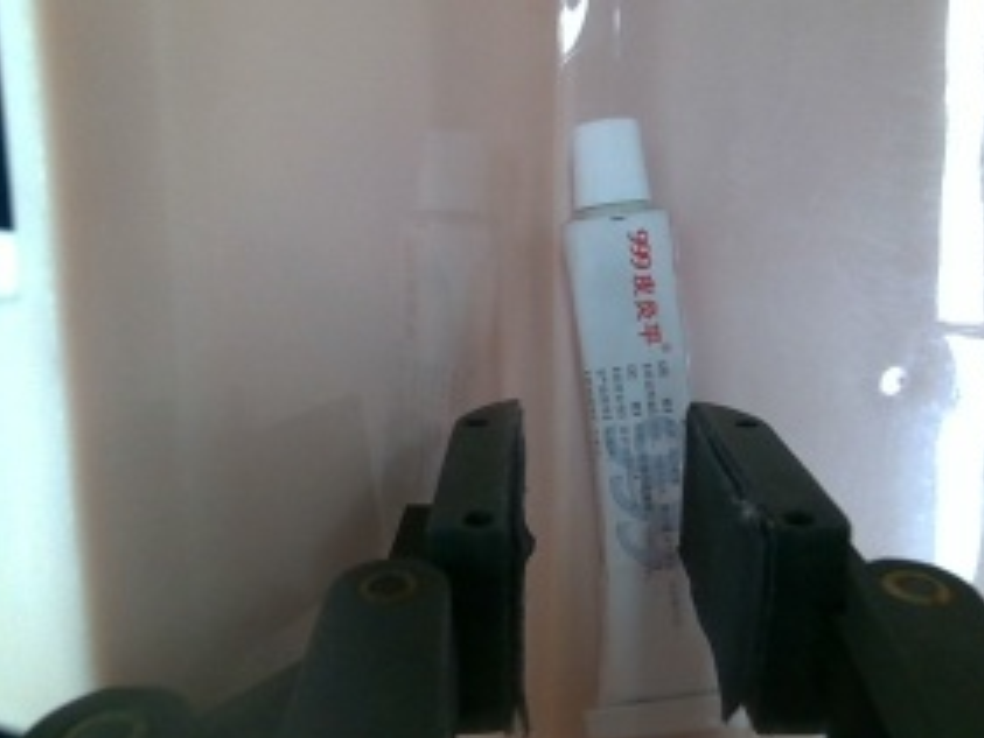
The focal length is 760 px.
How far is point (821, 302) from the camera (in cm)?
15.5
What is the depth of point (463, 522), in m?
0.076
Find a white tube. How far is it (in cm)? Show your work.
Position in the image: (660, 701)
Edge pixels: (624, 119), (655, 734)
Span in the image = √((655 − 624)² + (734 − 119)²) = 616 px
True span ≈ 12.6 cm
Distance from the camera = focal length × true span ÷ span in the image = 760 × 12.6 ÷ 616 = 15.5 cm
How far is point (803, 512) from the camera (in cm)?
7.5
